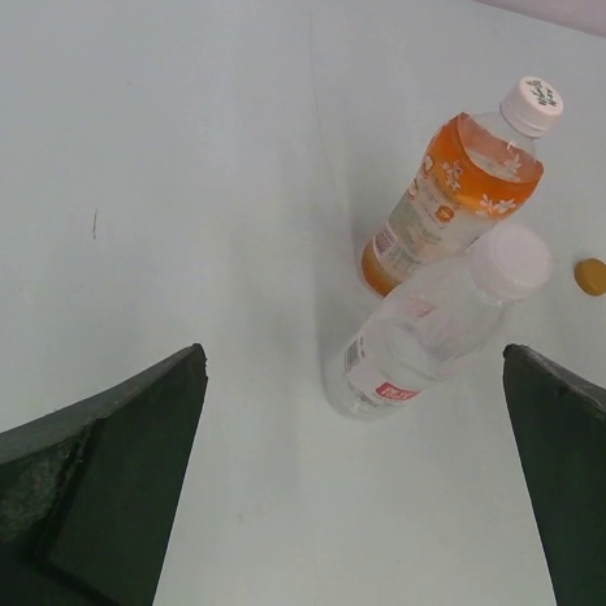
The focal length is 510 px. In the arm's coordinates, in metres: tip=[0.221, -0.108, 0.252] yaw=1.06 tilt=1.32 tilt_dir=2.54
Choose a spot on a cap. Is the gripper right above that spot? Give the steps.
Cap: at (532, 105)
Going straight down, the gripper lands at: (248, 457)
Error right in the image ≈ 0.107 m
Error up in the image ≈ 0.155 m
Image right, in the arm's axes = (cos(yaw), sin(yaw)) = (cos(1.06), sin(1.06)) = (0.489, 0.872)
Image up, in the arm's axes = (-sin(yaw), cos(yaw)) = (-0.872, 0.489)
Move = error right × image right + error up × image up = 0.107 × (0.489, 0.872) + 0.155 × (-0.872, 0.489) = (-0.083, 0.169) m
Goal = tip + move = (0.221, -0.108) + (-0.083, 0.169) = (0.138, 0.061) m
Distance to move = √((-0.083)² + 0.169²) = 0.188 m
Lined up (within 0.02 m)? 0.188 ≥ 0.02, so no
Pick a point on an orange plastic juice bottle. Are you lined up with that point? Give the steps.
Orange plastic juice bottle: at (480, 169)
Going straight down, the gripper lands at: (248, 457)
Error right in the image ≈ 0.100 m
Error up in the image ≈ 0.144 m
Image right, in the arm's axes = (cos(yaw), sin(yaw)) = (cos(1.06), sin(1.06)) = (0.489, 0.872)
Image up, in the arm's axes = (-sin(yaw), cos(yaw)) = (-0.872, 0.489)
Move = error right × image right + error up × image up = 0.100 × (0.489, 0.872) + 0.144 × (-0.872, 0.489) = (-0.077, 0.158) m
Goal = tip + move = (0.221, -0.108) + (-0.077, 0.158) = (0.144, 0.050) m
Distance to move = √((-0.077)² + 0.158²) = 0.176 m
Lined up (within 0.02 m)? 0.176 ≥ 0.02, so no
